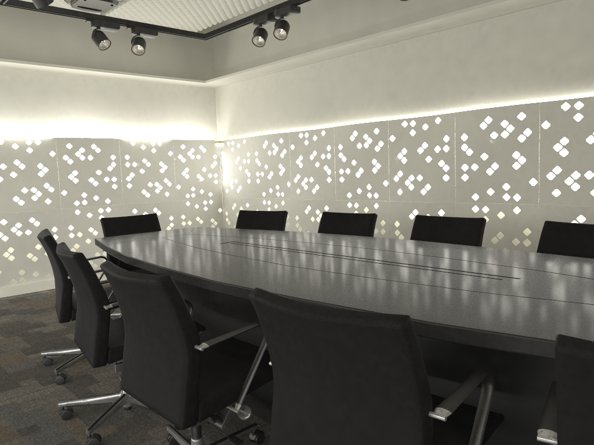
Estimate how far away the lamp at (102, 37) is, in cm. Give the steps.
Edges: (103, 20), (103, 50)
True span ≈ 20.2 cm
Span in the image = 50 − 20 = 30 px
Focal length ≈ 510 px
Distance = focal length × true span ÷ span in the image = 510 × 20.2 ÷ 30 = 343.4 cm
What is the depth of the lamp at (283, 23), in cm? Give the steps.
Edges: (295, 4), (277, 39)
True span ≈ 25.2 cm
Span in the image = √((295 − 277)² + (39 − 4)²) = 39 px
Distance = focal length × true span ÷ span in the image = 510 × 25.2 ÷ 39 = 329.5 cm
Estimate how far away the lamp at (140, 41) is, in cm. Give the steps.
Edges: (140, 26), (140, 55)
True span ≈ 20.4 cm
Span in the image = 55 − 26 = 29 px
Distance = focal length × true span ÷ span in the image = 510 × 20.4 ÷ 29 = 358.8 cm
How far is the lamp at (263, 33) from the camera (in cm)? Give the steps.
Edges: (272, 12), (255, 46)
True span ≈ 25.5 cm
Span in the image = √((272 − 255)² + (46 − 12)²) = 38 px
Distance = focal length × true span ÷ span in the image = 510 × 25.5 ÷ 38 = 342.2 cm
